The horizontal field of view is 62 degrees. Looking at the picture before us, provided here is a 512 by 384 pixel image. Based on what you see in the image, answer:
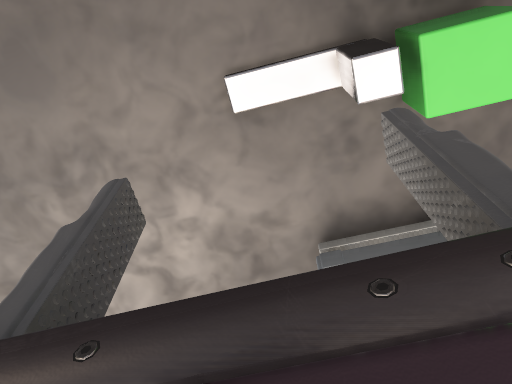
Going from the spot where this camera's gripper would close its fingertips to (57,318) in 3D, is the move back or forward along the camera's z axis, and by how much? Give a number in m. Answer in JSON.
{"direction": "back", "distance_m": 0.070}

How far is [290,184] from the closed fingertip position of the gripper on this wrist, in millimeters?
148

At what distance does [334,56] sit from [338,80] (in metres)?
0.02

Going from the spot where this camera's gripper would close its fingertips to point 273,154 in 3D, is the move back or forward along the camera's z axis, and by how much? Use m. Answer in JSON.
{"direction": "forward", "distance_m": 0.136}

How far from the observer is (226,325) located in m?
0.07

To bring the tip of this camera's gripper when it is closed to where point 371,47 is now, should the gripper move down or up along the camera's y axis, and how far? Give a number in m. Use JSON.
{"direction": "up", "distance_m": 0.074}

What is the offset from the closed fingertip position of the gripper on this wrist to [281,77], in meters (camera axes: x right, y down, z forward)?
(0.017, -0.069, 0.105)

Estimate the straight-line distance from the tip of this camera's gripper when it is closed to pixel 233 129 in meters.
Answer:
0.13

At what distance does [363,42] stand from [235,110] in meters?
0.10

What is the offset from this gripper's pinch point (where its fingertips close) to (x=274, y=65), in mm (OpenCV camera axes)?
(12, -76, 102)

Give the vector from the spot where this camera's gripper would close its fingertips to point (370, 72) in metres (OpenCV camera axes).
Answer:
(0.063, -0.057, 0.050)

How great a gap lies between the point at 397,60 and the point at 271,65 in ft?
0.29

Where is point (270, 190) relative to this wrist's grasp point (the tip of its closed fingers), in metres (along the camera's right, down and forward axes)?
(0.011, 0.008, 0.148)

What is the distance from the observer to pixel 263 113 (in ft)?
1.01

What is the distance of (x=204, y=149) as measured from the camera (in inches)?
12.61

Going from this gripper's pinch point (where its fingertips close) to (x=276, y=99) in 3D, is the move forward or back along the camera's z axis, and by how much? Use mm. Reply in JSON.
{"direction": "forward", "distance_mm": 111}

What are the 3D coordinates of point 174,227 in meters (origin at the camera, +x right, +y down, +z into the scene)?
(-0.067, 0.029, 0.348)

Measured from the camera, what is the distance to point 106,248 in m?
0.15

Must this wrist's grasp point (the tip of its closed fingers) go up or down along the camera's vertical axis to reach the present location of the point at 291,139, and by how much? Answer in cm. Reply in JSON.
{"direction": "up", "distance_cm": 3.0}

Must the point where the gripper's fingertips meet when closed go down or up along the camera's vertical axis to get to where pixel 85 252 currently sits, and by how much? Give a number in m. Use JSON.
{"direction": "down", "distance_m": 0.029}
